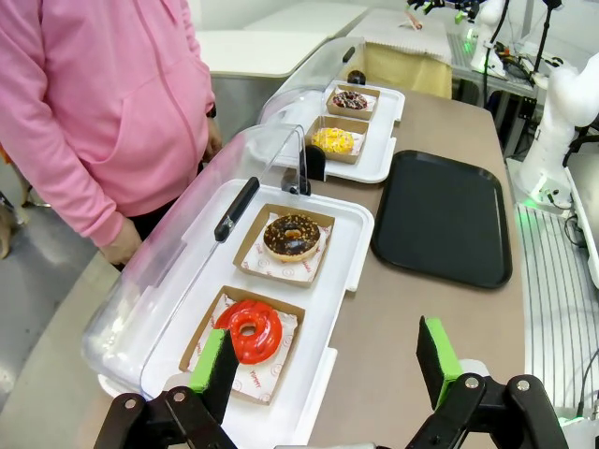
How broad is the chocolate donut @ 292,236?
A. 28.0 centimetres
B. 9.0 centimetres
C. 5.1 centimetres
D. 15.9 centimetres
B

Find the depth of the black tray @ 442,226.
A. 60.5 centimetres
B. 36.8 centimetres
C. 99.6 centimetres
A

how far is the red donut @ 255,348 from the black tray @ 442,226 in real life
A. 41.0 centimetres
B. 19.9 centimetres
A

